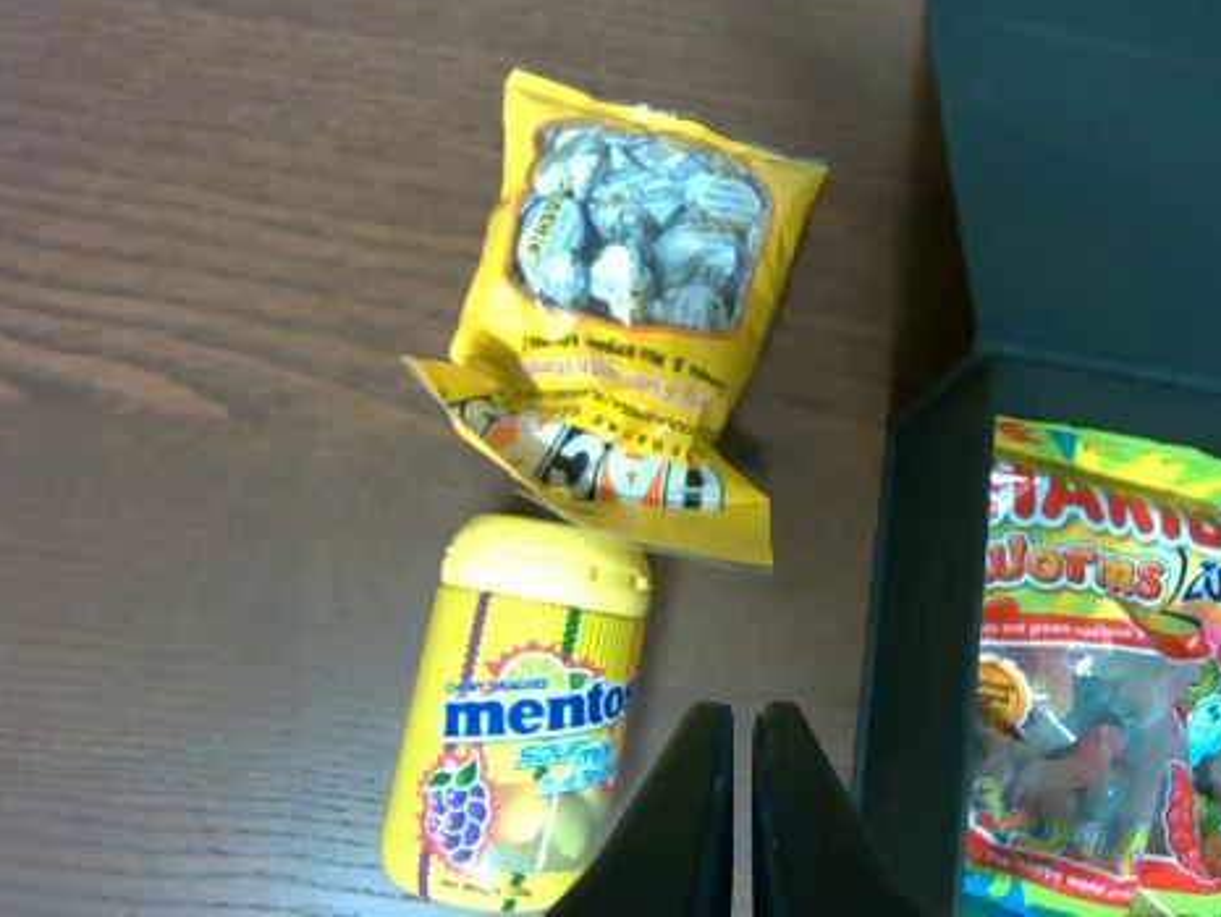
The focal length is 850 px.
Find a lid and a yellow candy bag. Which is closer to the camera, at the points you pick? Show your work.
Lid: pixel (548, 561), depth ≈ 21.3 cm
Yellow candy bag: pixel (653, 210), depth ≈ 26.3 cm
Comparison: 21.3 < 26.3
Answer: lid
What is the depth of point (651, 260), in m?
0.257
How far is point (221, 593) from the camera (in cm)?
25.5
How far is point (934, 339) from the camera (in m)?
0.300
